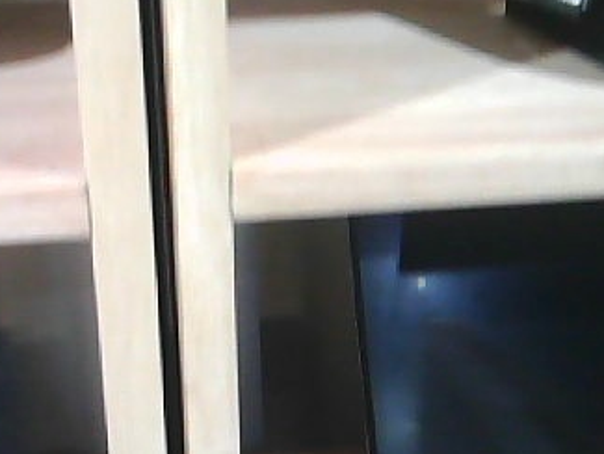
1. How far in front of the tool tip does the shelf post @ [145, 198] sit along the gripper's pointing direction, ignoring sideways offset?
approximately 140 millimeters
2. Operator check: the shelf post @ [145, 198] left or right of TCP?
left
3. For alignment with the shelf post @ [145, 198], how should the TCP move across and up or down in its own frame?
left 18 millimeters, then down 36 millimeters
